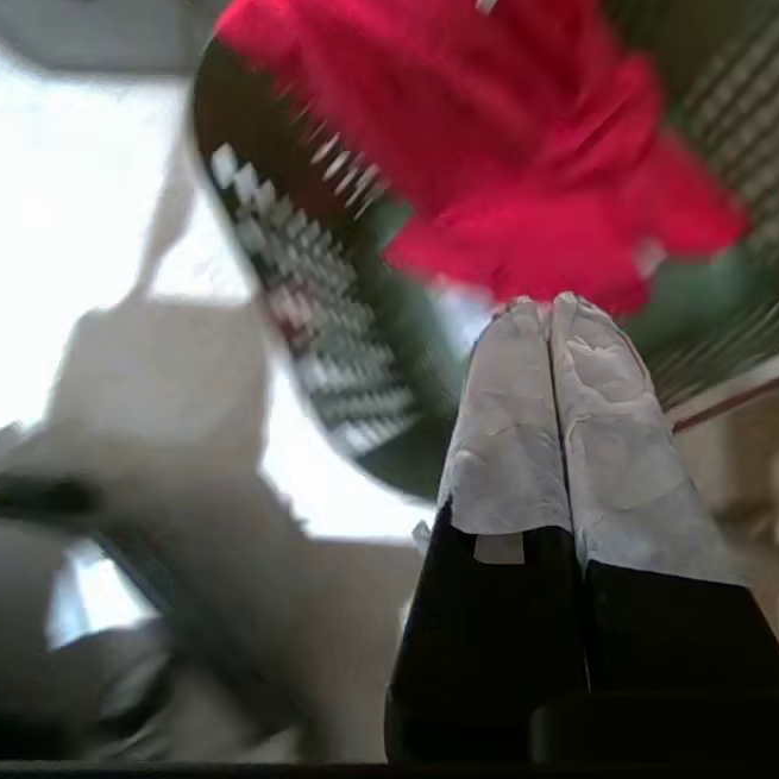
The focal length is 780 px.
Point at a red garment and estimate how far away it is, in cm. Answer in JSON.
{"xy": [497, 105], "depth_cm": 47.0}
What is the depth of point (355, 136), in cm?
48.4
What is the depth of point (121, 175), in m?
0.69
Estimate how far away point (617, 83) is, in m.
0.57
